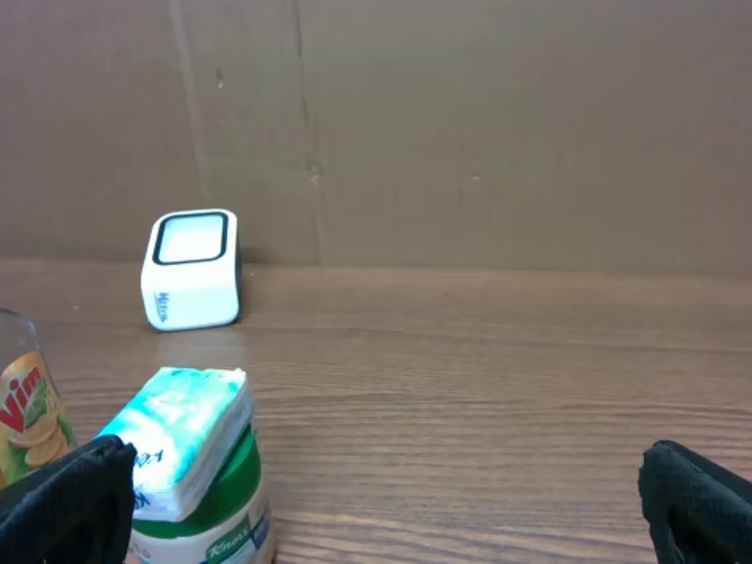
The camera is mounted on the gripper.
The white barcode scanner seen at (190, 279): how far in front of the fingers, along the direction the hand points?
37.4 cm
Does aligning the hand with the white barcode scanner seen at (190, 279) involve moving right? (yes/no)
No
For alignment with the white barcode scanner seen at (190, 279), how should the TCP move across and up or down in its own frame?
Left by 20.5 cm, down by 13.3 cm
